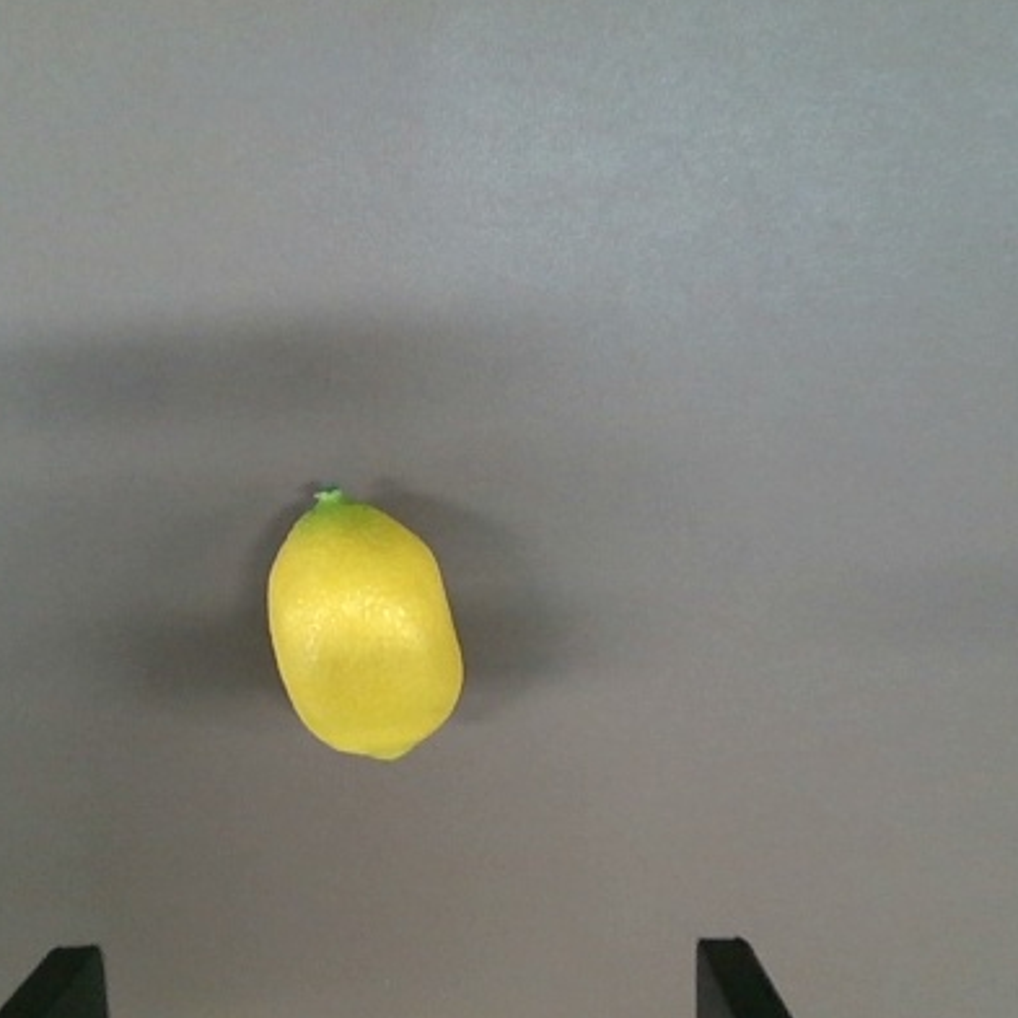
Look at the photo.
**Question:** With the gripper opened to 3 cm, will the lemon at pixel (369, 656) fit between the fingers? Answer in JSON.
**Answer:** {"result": false}

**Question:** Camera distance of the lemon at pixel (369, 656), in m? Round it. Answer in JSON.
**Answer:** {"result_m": 0.31}

